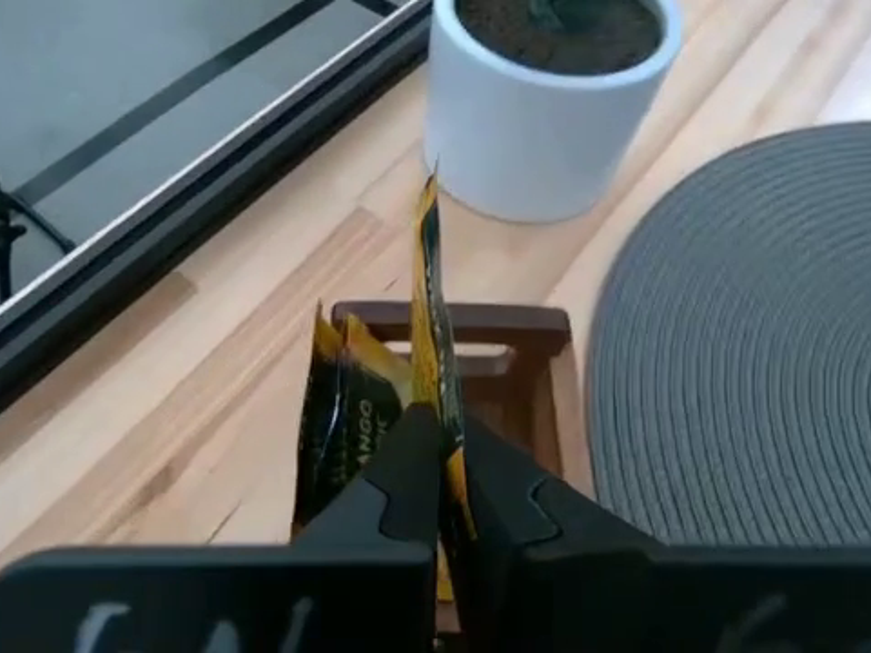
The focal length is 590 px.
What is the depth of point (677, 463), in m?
0.21
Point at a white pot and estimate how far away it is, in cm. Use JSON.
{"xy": [530, 129], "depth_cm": 22.1}
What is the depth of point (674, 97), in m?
0.31
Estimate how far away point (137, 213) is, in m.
0.24
